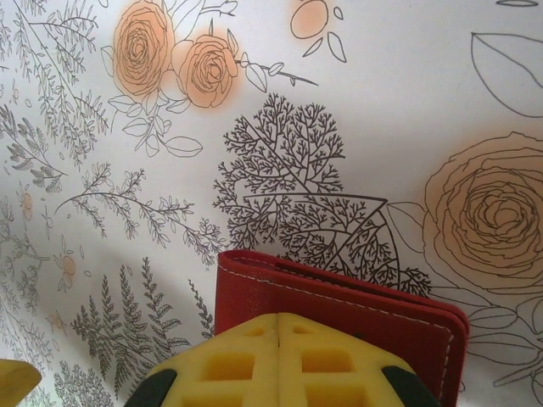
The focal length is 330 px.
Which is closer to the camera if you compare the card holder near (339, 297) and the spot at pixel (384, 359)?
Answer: the spot at pixel (384, 359)
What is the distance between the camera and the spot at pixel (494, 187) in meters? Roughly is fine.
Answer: about 0.08 m
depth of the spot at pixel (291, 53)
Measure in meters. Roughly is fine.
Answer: about 0.10 m
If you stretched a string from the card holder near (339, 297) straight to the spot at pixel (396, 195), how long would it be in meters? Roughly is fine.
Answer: about 0.03 m
